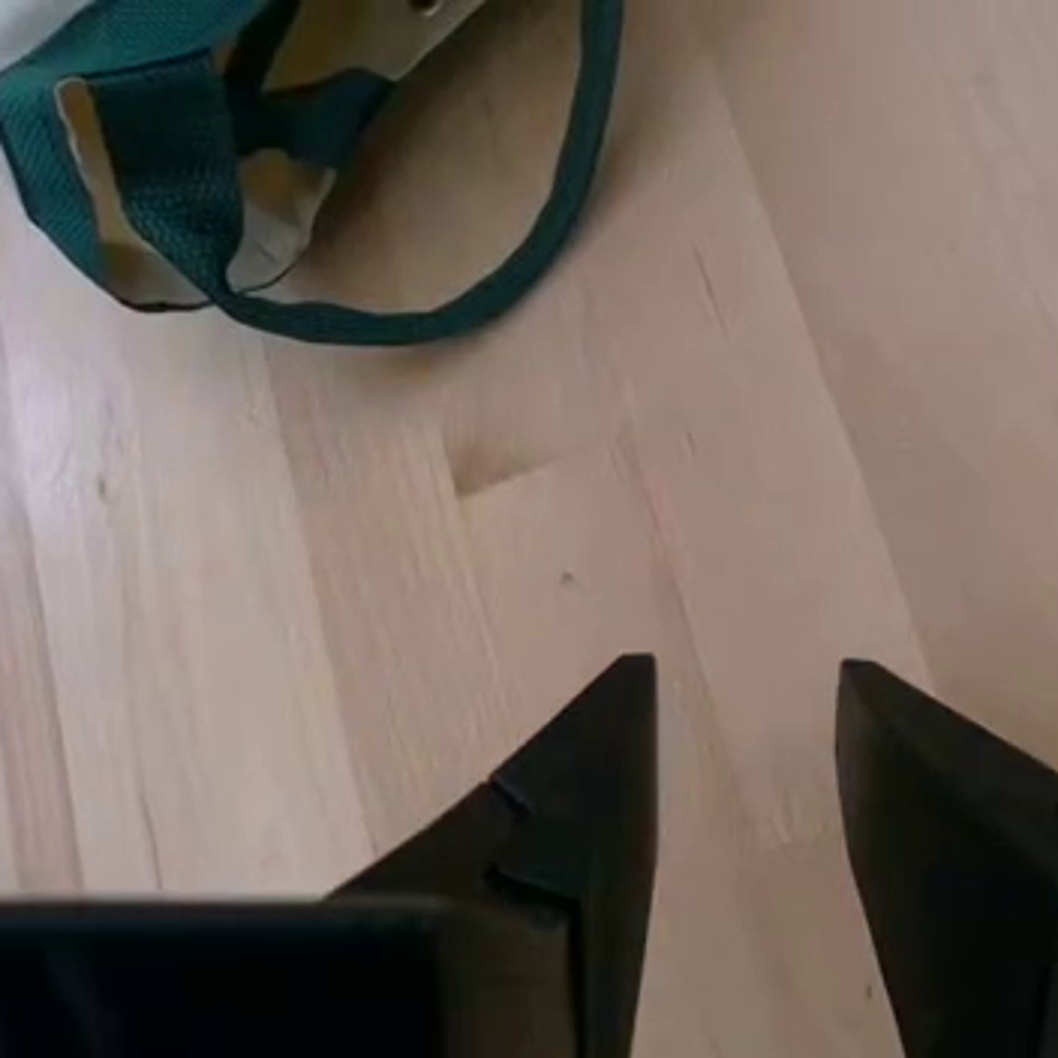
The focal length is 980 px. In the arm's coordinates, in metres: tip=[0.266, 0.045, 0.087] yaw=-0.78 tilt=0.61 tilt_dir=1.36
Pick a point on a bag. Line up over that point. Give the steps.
Bag: pixel (172, 115)
Where the gripper would land: (887, 692)
Error right in the picture ≈ -0.131 m
Error up in the picture ≈ 0.115 m
Picture right, in the arm's axes = (cos(yaw), sin(yaw)) = (cos(-0.78), sin(-0.78)) = (0.711, -0.703)
Picture up, in the arm's axes = (-sin(yaw), cos(yaw)) = (0.703, 0.711)
Move = error right × picture right + error up × picture up = -0.131 × (0.711, -0.703) + 0.115 × (0.703, 0.711) = (-0.012, 0.174) m
Target = tip + move = (0.266, 0.045) + (-0.012, 0.174) = (0.254, 0.219) m
Length of the move = √((-0.012)² + 0.174²) = 0.174 m
Lined up to begin with (within 0.02 m)? 0.174 ≥ 0.02, so no
